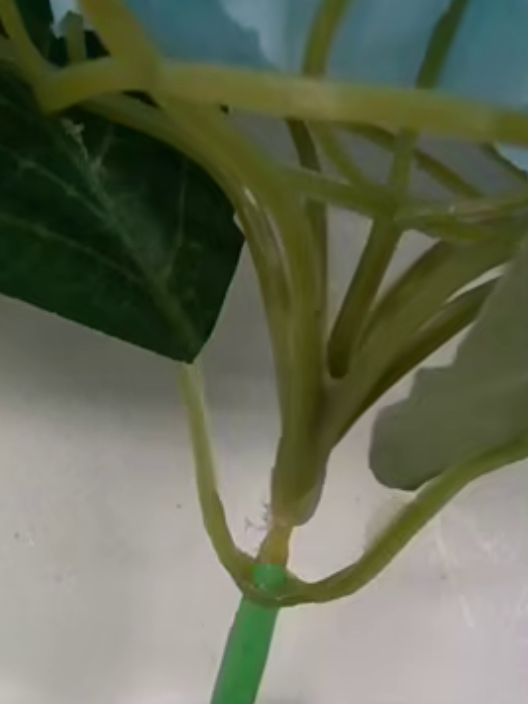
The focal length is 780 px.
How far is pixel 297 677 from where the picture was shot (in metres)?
0.114

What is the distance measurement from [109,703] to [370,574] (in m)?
0.045

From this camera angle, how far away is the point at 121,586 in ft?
0.368

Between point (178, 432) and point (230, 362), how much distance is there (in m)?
0.012

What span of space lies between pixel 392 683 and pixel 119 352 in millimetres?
62

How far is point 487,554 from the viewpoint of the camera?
0.109 m

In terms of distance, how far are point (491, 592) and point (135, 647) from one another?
0.052 m

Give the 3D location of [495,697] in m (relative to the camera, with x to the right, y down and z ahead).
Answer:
(0.034, 0.050, 0.113)

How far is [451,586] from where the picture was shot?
0.110 m

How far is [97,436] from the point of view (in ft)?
0.354

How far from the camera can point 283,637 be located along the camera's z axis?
0.369 ft

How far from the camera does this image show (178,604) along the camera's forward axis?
11.2 centimetres

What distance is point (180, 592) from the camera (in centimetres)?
11.2

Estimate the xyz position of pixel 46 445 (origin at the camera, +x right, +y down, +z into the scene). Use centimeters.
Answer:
(-3.1, 1.3, 10.9)

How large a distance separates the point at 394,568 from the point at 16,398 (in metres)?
0.058

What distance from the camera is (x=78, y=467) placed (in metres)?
0.109

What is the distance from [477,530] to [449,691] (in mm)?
25

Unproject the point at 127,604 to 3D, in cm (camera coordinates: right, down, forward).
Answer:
(-2.0, 3.7, 11.3)
